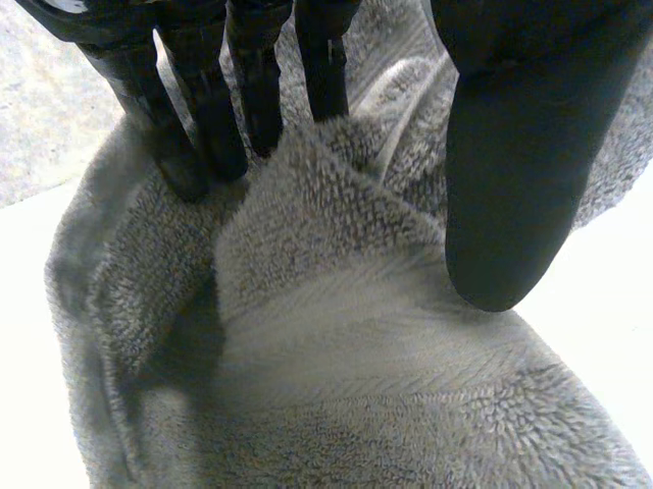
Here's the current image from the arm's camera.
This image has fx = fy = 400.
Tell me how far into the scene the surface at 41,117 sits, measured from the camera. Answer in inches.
Approx. 22.3 inches

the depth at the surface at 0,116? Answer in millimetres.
Approx. 544 millimetres

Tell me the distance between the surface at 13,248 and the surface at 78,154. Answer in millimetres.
Approx. 191 millimetres

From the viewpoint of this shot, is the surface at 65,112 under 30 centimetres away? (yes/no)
No

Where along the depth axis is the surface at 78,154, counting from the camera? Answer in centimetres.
Approx. 60.5 centimetres

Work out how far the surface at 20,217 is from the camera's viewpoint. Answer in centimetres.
Approx. 54.4 centimetres

